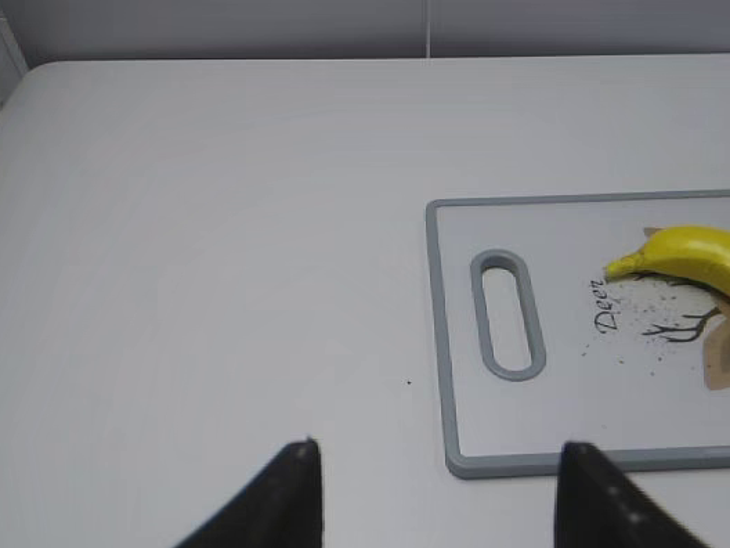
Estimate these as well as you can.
The board at (451, 348) left of the gripper?
(A) No
(B) Yes
A
Forward distance along the tool axis, fingertips to the slot handle at (509, 313)?
(A) 0.327 m
(B) 0.661 m
A
does the gripper need to shift right to line up with the slot handle at (509, 313)
(A) Yes
(B) No
A
From the tips of the fingers, how far forward along the approach axis is the board at (451, 348)?
(A) 0.300 m
(B) 0.589 m
A
